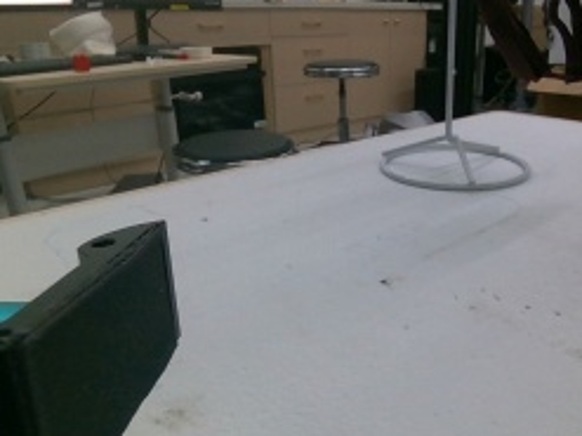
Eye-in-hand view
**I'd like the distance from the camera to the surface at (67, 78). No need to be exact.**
Approx. 137 cm.

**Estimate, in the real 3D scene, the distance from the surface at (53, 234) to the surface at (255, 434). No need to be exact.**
Approx. 24 cm.

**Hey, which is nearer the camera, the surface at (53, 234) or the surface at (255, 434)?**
The surface at (255, 434).

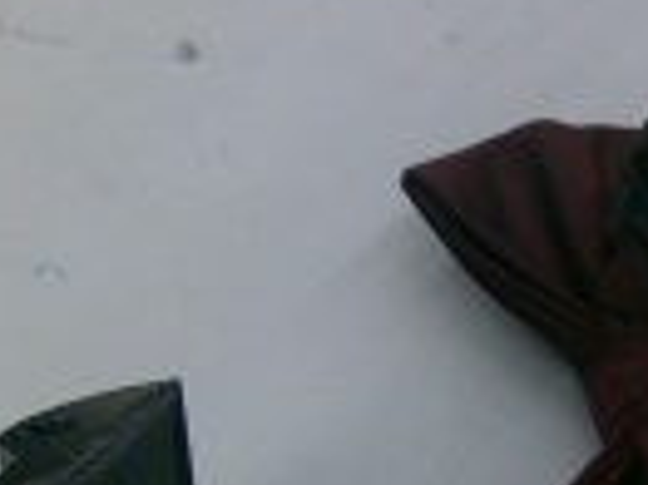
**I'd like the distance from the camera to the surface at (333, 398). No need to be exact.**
Approx. 20 cm.

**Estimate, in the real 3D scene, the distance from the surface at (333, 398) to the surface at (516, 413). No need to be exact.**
Approx. 3 cm.

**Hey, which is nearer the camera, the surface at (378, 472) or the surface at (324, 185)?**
The surface at (378, 472).

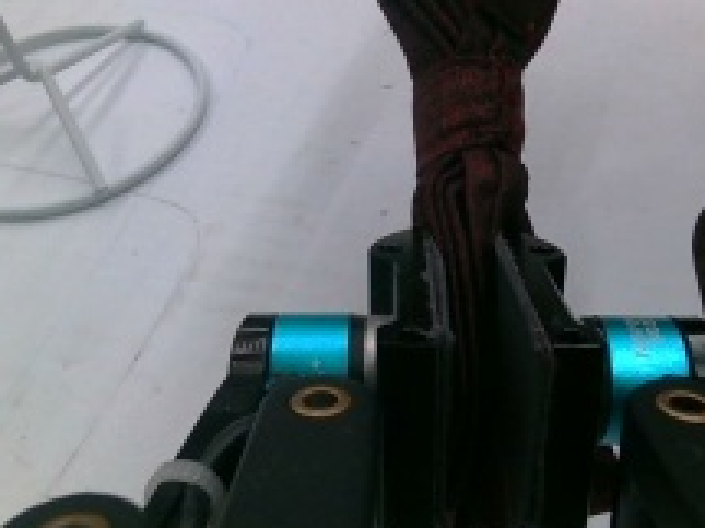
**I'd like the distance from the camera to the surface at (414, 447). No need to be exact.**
Approx. 8 cm.

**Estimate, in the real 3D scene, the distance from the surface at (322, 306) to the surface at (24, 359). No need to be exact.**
Approx. 11 cm.

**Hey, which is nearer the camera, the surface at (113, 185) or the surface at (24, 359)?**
The surface at (24, 359).

